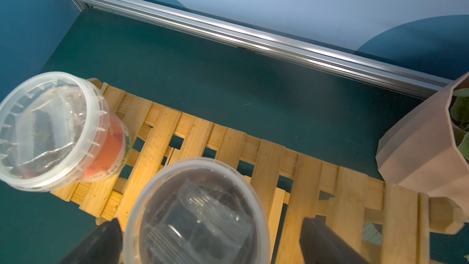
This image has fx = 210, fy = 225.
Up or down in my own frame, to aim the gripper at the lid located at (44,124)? Go up.
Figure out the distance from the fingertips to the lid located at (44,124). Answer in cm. It measures 11.5 cm.
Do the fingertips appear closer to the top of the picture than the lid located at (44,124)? No.
